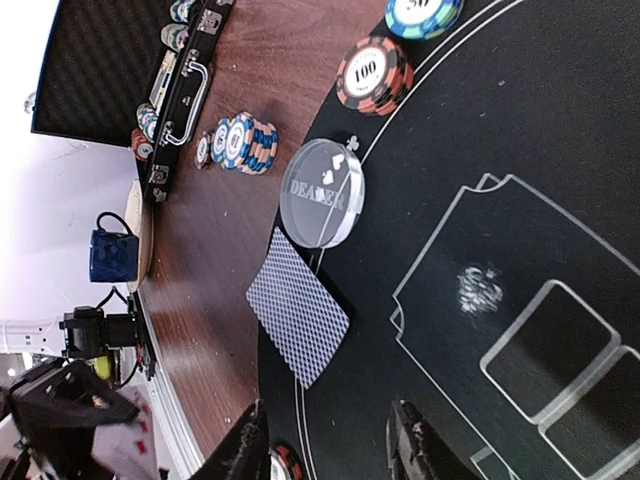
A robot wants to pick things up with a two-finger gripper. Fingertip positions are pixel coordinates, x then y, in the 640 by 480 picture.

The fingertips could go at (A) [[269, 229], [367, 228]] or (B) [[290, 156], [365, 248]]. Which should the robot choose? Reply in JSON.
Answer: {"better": "B", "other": "slips"}

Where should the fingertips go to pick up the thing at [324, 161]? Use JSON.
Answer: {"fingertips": [[279, 187], [381, 217]]}

